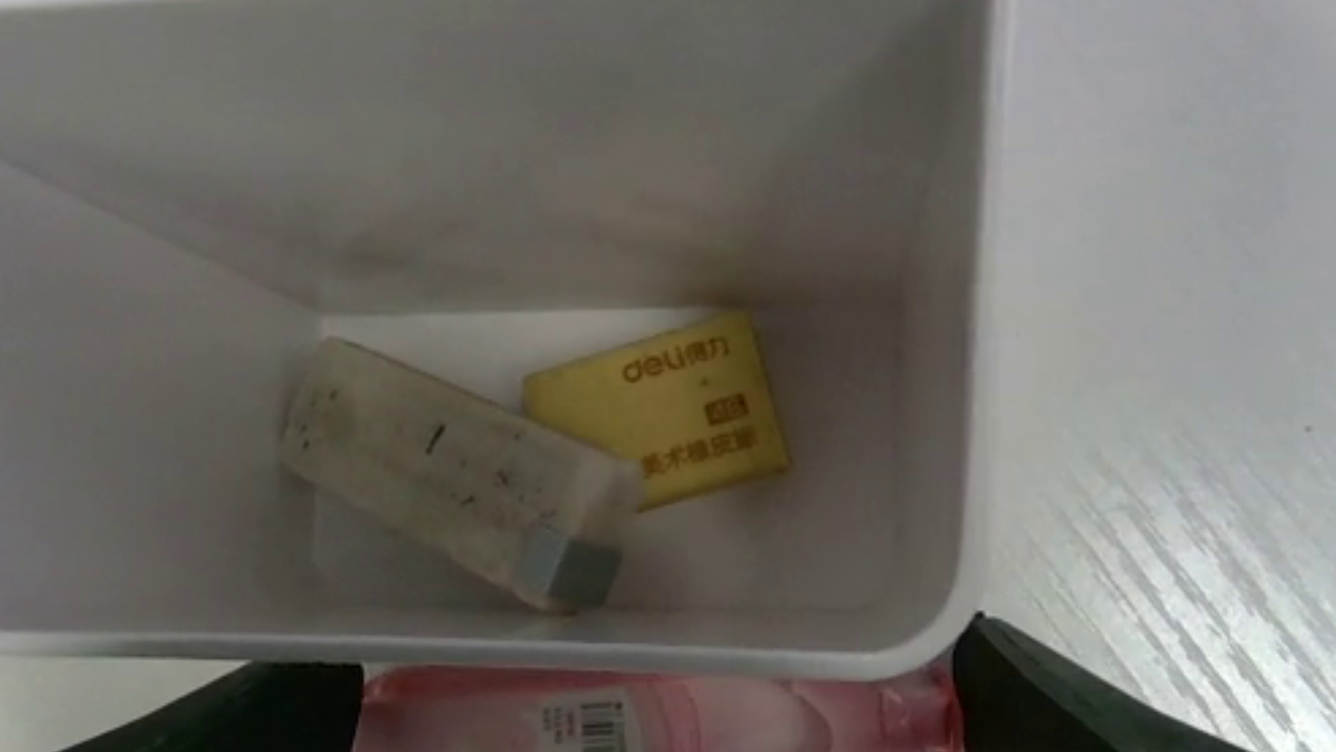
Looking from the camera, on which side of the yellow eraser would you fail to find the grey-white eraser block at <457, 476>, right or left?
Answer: Right
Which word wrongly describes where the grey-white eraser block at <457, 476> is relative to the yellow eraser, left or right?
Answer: Right
